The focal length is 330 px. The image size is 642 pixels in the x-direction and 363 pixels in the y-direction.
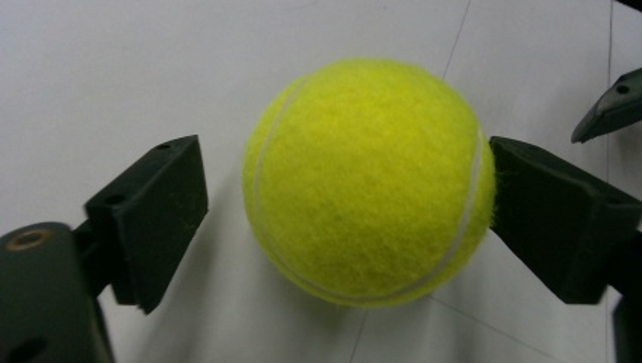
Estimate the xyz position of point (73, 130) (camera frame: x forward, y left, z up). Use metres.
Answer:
(0.116, 0.088, 0.018)

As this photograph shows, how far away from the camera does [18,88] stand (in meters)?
0.118

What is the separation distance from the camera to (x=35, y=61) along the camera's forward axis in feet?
0.406

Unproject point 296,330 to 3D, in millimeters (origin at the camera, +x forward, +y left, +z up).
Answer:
(105, 8, -48)

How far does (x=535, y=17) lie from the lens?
0.212 meters

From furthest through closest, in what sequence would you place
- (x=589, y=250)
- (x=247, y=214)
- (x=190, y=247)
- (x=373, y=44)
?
(x=373, y=44) > (x=190, y=247) > (x=247, y=214) > (x=589, y=250)

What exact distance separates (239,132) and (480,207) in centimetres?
9.2

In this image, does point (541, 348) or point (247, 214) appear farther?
point (541, 348)

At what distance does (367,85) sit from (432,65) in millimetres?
120

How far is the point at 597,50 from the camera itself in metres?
0.210

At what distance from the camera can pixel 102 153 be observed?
0.115 m

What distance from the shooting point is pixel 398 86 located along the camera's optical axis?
0.069 metres

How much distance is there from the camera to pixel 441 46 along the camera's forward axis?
0.180m

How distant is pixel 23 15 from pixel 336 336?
0.564ft

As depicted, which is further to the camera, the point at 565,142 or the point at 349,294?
the point at 565,142

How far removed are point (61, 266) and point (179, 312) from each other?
0.050 m

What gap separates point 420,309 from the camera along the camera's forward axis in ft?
0.383

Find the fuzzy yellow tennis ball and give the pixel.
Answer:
(370, 182)
